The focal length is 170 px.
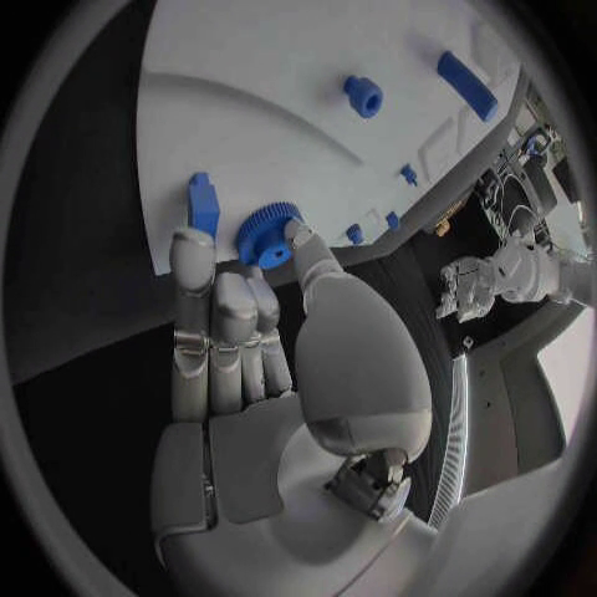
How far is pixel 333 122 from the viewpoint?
0.217 feet

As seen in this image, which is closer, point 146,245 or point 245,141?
point 245,141

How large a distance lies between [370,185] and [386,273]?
4.327 ft

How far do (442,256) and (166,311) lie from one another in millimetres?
3016

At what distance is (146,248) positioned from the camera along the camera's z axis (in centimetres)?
9.6

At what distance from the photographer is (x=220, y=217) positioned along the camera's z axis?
10.2 centimetres

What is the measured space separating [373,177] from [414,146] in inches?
2.13

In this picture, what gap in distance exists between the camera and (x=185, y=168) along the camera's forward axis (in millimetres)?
63

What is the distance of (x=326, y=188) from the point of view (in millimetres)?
128

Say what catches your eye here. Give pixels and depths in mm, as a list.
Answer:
- blue gear (266, 233): 128 mm

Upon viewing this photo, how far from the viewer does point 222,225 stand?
10.9cm

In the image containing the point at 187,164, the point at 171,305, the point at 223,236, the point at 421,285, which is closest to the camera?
the point at 187,164

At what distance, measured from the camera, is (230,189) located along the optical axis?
8.8 centimetres

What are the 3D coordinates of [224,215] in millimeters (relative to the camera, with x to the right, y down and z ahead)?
(-46, -44, 103)

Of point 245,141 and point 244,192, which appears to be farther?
point 244,192

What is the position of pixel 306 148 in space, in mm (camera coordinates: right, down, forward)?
(8, -73, 86)

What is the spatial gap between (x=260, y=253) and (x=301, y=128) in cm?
8.1

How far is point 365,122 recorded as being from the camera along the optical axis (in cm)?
7.3
